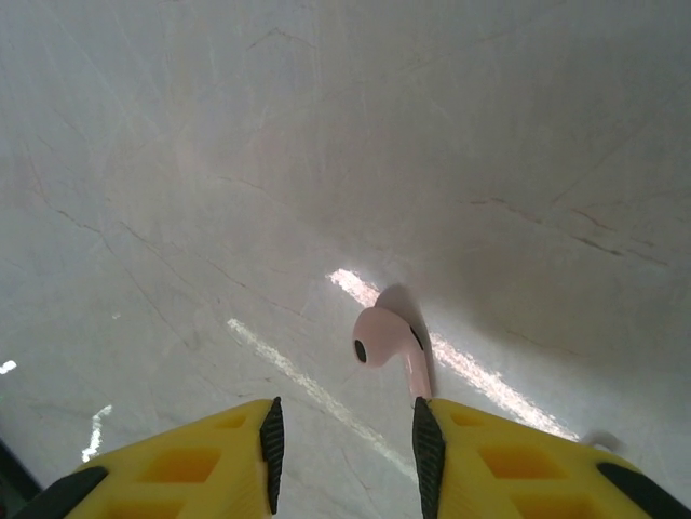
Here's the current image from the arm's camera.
Less than 7.6 cm from the camera: is that where the spot at column 300, row 370 is? Write 1 for yes and 0 for no.
0
Please tell me the depth of the pinkish earbud at pixel column 387, row 341 as seen from the camera. Measure in centimetres. Digits only.
10.7
So how far is the spot at column 40, row 150 from the desk at pixel column 216, row 162 in centimetres? Digits only.
9.5
closer one? the desk at pixel column 216, row 162 / the spot at column 40, row 150
desk at pixel column 216, row 162
Quick one: depth of the spot at column 544, row 84 in centimetres? Digits only.
8.4
